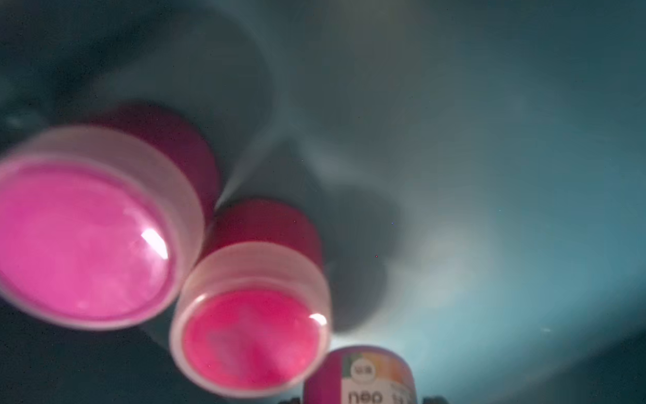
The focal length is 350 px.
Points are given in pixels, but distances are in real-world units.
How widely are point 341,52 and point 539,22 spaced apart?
53mm

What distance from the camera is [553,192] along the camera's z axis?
108 millimetres

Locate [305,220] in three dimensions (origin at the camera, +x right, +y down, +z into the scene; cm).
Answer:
(-0.4, 0.5, 10.1)

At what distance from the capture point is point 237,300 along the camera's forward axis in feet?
0.241

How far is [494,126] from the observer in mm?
97

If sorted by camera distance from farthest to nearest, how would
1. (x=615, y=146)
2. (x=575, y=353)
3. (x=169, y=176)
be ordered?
(x=575, y=353)
(x=615, y=146)
(x=169, y=176)

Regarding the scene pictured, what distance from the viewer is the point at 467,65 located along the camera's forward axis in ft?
0.296

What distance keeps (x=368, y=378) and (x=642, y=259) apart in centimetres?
12.3

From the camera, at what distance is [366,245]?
0.362 feet

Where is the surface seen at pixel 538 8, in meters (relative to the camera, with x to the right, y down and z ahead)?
(0.056, -0.047, 0.085)

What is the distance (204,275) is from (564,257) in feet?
0.400

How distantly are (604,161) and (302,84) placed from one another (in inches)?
3.91

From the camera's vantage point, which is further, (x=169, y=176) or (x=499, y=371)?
(x=499, y=371)

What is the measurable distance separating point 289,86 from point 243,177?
2.6 centimetres

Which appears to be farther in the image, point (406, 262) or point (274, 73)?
point (406, 262)

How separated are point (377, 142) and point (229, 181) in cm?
4.2

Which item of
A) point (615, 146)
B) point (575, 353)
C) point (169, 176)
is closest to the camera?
point (169, 176)

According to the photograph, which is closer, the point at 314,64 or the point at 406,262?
the point at 314,64

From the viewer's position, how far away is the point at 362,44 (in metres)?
0.087

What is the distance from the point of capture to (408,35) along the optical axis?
0.087 metres

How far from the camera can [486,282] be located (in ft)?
0.396

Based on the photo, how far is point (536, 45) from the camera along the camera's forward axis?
89 mm

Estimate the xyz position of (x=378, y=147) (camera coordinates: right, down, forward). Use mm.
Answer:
(16, -14, 98)
